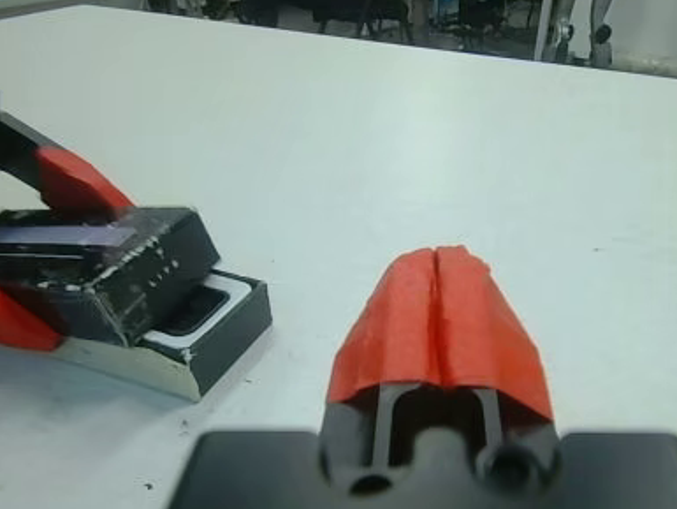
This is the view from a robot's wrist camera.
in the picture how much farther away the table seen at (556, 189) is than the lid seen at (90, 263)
16.2 centimetres
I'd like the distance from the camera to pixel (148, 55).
70.1 centimetres
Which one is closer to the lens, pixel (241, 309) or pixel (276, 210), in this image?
pixel (241, 309)
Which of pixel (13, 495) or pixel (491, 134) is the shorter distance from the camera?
pixel (13, 495)
